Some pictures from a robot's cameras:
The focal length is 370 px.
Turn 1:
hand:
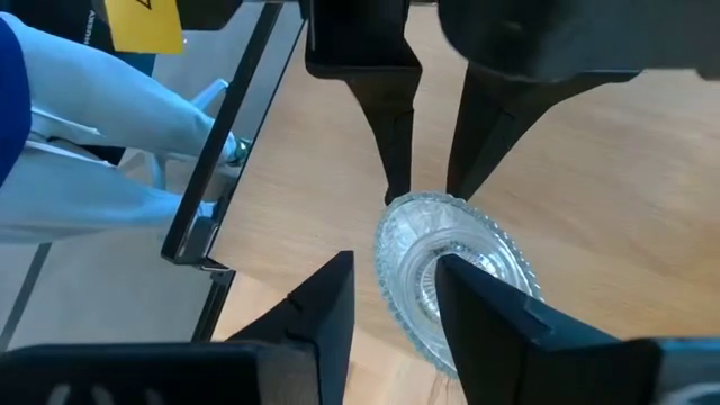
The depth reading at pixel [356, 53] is 9.7cm.
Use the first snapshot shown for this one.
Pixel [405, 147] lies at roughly 13.0cm from the camera.
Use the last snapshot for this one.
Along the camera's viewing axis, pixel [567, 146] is 17.8cm out.
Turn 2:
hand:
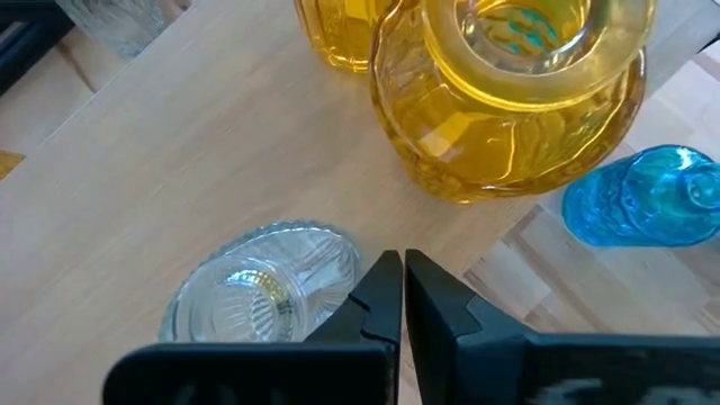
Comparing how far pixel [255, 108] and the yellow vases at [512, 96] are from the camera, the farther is pixel [255, 108].
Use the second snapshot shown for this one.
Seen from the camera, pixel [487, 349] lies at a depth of 4.9cm.
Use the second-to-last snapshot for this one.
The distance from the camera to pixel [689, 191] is 16.1cm.
